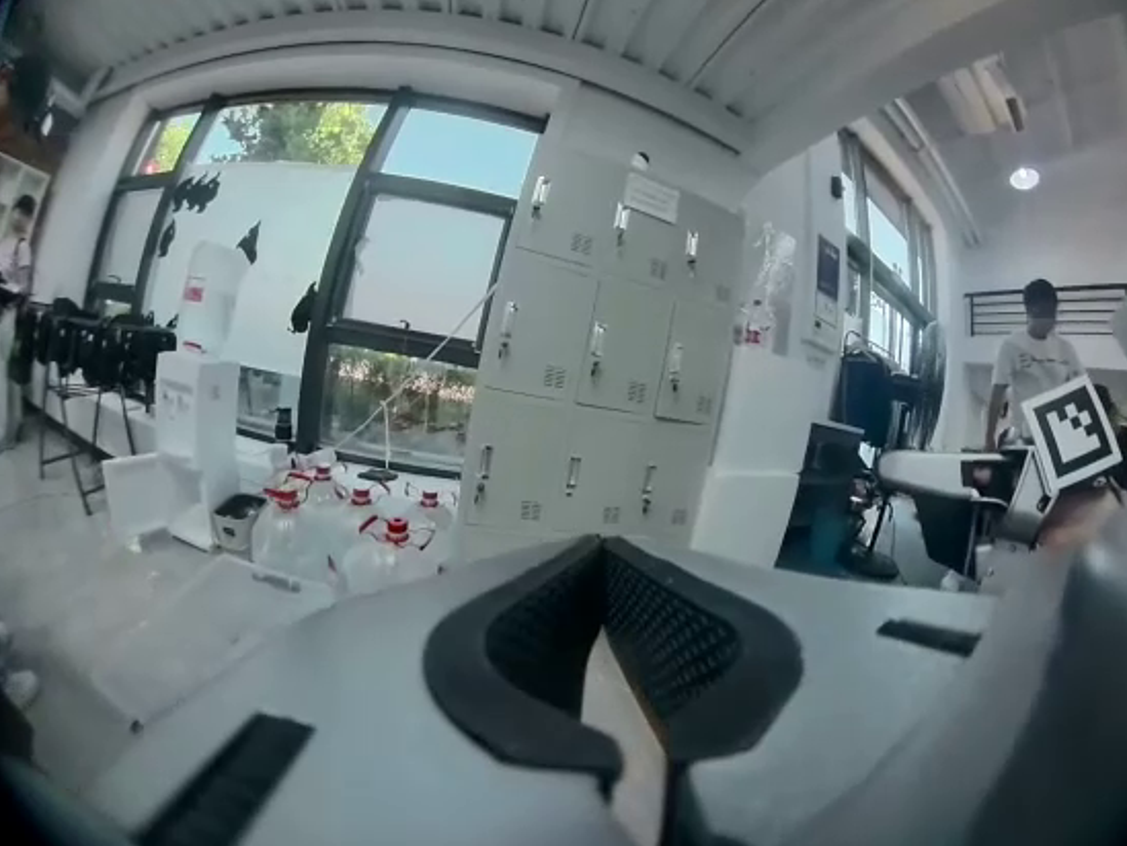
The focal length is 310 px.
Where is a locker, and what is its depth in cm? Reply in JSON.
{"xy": [629, 327], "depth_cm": 104.5}
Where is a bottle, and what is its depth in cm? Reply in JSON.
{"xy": [386, 557], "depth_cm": 75.0}
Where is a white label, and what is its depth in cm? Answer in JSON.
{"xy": [647, 196], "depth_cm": 103.7}
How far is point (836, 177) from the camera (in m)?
2.008
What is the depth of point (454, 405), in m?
1.586
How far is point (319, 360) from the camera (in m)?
1.305
